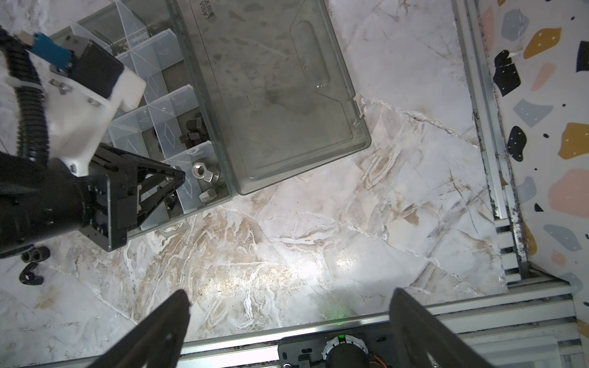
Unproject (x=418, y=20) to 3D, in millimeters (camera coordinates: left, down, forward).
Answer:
(-181, -214, 291)

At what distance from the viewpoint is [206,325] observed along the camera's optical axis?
1.104 feet

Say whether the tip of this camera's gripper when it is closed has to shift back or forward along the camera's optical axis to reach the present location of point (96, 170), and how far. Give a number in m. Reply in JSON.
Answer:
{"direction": "forward", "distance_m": 0.063}

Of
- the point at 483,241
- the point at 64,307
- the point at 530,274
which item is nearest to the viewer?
the point at 483,241

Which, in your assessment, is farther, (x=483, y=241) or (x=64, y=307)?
(x=64, y=307)

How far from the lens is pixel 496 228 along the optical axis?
303mm

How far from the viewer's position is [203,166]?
0.32m

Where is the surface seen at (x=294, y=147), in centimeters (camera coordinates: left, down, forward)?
(-0.6, -5.0, 31.4)

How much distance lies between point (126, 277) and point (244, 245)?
0.21 metres

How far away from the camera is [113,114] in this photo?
169 mm

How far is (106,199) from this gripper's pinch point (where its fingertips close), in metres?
0.16

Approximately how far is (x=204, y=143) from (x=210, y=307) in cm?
24.5

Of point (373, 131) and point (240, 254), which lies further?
point (240, 254)

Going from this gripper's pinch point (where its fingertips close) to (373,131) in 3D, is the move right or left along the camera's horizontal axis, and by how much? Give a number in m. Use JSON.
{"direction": "right", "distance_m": 0.122}

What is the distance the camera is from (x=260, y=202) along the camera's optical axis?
322mm

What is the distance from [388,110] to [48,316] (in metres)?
0.66

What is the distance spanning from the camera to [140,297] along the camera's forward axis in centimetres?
34.8

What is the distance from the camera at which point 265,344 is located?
1.078 ft

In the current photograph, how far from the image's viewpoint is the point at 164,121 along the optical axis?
0.972 feet

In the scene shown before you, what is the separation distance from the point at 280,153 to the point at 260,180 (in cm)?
5.0

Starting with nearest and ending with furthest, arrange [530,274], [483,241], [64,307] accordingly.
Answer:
[483,241] < [530,274] < [64,307]

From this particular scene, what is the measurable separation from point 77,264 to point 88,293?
51 millimetres

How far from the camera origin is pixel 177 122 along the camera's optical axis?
0.33m

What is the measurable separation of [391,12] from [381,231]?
0.29 m

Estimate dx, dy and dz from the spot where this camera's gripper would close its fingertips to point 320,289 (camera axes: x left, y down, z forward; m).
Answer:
(-0.046, 0.100, 0.221)

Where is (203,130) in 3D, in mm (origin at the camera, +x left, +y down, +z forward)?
(122, -69, 290)

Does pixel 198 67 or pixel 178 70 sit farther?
pixel 178 70
